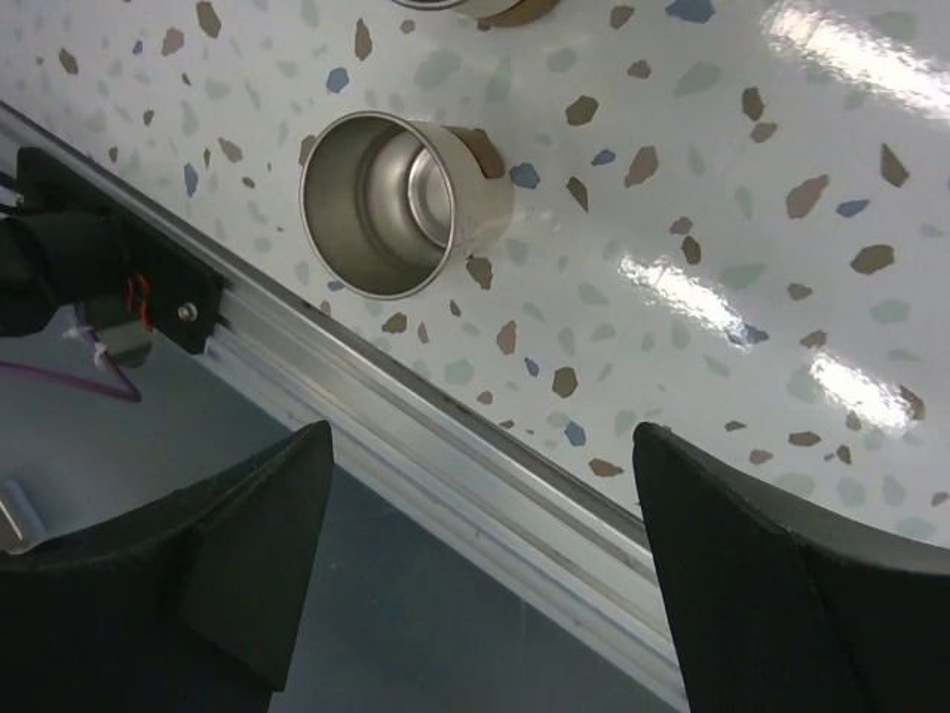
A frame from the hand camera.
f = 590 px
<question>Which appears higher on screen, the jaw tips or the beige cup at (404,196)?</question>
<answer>the beige cup at (404,196)</answer>
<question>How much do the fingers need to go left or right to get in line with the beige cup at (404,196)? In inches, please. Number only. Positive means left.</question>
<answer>+1.8</answer>
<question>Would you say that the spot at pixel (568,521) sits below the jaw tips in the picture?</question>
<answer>yes</answer>
